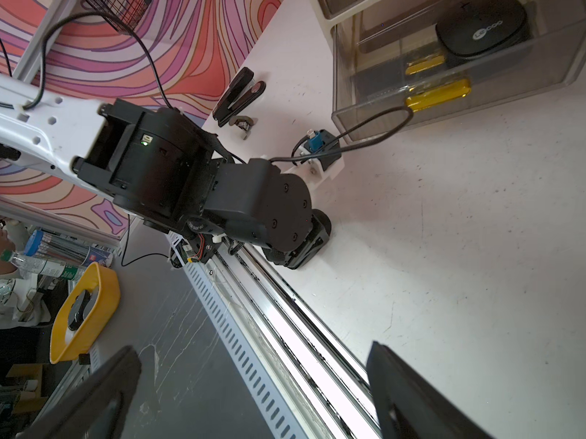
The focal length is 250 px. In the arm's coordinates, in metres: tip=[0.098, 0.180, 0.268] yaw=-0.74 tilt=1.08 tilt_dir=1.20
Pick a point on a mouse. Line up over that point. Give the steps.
Mouse: pixel (481, 26)
Going straight down, the gripper lands at: (385, 361)
Error right in the picture ≈ 0.169 m
Error up in the picture ≈ 0.270 m
Picture right, in the arm's axes = (cos(yaw), sin(yaw)) = (cos(-0.74), sin(-0.74)) = (0.738, -0.674)
Picture up, in the arm's axes = (-sin(yaw), cos(yaw)) = (0.674, 0.738)
Move = error right × picture right + error up × picture up = 0.169 × (0.738, -0.674) + 0.270 × (0.674, 0.738) = (0.307, 0.085) m
New position = tip + move = (0.098, 0.180) + (0.307, 0.085) = (0.405, 0.265) m
Length of the move = √(0.307² + 0.085²) = 0.319 m
Lined up before moving (within 0.02 m)? 0.319 ≥ 0.02, so no
